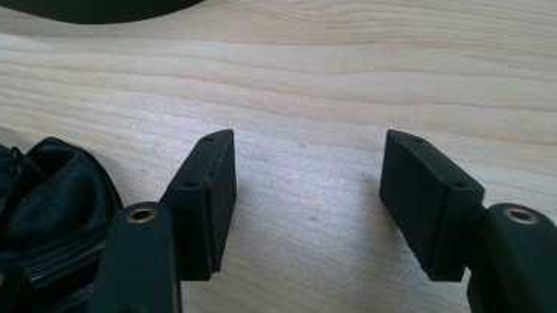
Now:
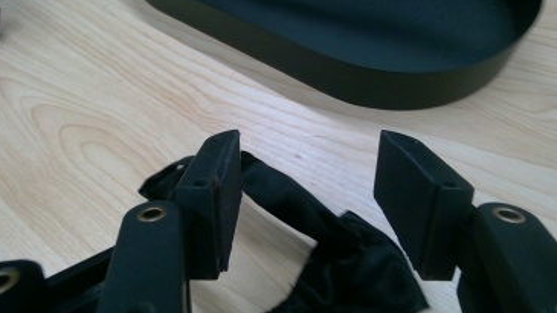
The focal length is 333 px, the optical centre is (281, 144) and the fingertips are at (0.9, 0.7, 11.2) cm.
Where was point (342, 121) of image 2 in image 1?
[66, 44]
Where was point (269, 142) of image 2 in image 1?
out of view
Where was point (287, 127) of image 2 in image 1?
out of view
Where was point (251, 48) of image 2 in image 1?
out of view
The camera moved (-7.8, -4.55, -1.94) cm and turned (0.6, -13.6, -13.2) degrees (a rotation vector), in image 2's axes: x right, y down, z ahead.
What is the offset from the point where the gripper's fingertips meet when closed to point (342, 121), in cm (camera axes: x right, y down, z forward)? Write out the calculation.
Same point in image 1: (66, 44)
Lens distortion: small
Corrected for the turn = (66, 44) rotated by (-0.6, 13.6, 13.2) degrees = (189, 25)
Shift in x = 189 - 342 = -153 px
Pixels from centre = 189 - 281 = -92 px
Depth = (focal length × move right - pixels from centre × move ahead) / shift = (333 × (-7.8) - (-92) × (-1.94)) / (-153) = (-2597.4 - 178.48) / (-153) = -2775.88 / (-153) = 18.1 cm
Right of the camera = (x - centre x) × depth / focal length = (342 - 281) × 18.1 / 333 = 3.3 cm
Down from the camera = (y - centre y) × depth / focal length = (121 - 144) × 18.1 / 333 = -1.3 cm
Offset = (right, down, depth) - fingertips = (3.3, -1.3, 18.1) - (0.9, 0.7, 11.2) = (2.4, -2.0, 6.9) cm
Would closing now pinch that exact spot? no
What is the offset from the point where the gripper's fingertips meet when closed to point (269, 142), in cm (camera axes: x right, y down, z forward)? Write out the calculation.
Same point in image 1: out of view, so can't triangulate
Estimated depth ≈ 17.6 cm
Right of the camera = (x - centre x) × depth / focal length = (269 - 281) × 17.6 / 333 = -0.6 cm
Down from the camera = (y - centre y) × depth / focal length = (142 - 144) × 17.6 / 333 = -0.1 cm
Offset = (right, down, depth) - fingertips = (-0.6, -0.1, 17.6) - (0.9, 0.7, 11.2) = (-1.5, -0.8, 6.4) cm
Would closing now pinch that exact spot? no
